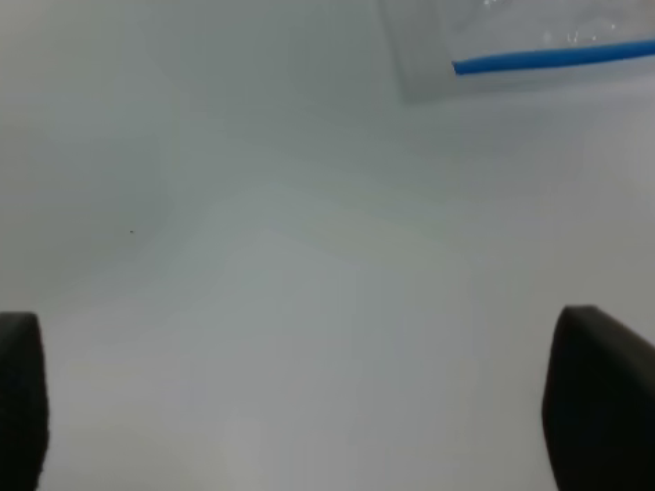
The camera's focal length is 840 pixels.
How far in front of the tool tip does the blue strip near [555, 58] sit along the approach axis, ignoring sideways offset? 0.339 meters
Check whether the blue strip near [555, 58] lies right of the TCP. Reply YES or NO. YES
